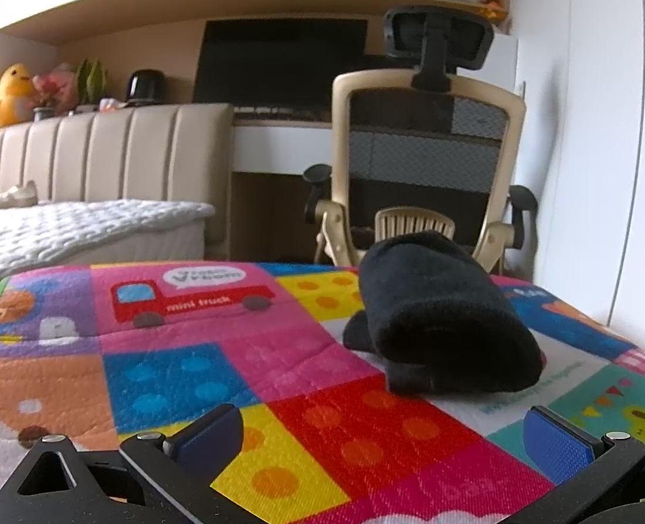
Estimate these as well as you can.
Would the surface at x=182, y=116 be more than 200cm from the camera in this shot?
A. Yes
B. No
B

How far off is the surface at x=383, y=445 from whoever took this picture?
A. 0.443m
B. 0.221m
B

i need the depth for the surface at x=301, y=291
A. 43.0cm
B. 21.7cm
A

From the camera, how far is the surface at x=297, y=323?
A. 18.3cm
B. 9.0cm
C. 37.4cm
C

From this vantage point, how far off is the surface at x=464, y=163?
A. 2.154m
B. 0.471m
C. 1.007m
C

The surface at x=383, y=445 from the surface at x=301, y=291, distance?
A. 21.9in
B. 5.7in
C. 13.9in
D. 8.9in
D

